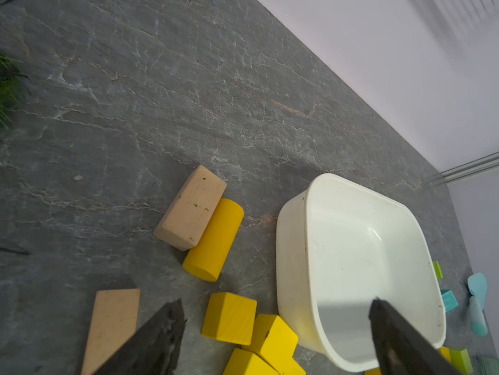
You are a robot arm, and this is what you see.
Query: Given a maximum jaw aperture of 2 cm, is the yellow cube at pixel (x=228, y=319) too wide to be grasped between the jaws? Answer yes or no.
Result: Yes
Query: Measured from the camera's view, what's the offset of the yellow cube at pixel (x=228, y=319) from the yellow cylinder at pixel (x=214, y=238) in left/right, up/down and forward/back?
Result: 1.4 cm to the right, 5.1 cm down and 1.7 cm back
Query: So the gripper opens to 1 cm. Is the yellow cylinder too wide for it? Answer yes or no.
Result: Yes
Query: Considering only the image's vertical axis, to reach the tan block at pixel (x=192, y=207), which way does the yellow cube at pixel (x=228, y=319) need to move?
Result: Up
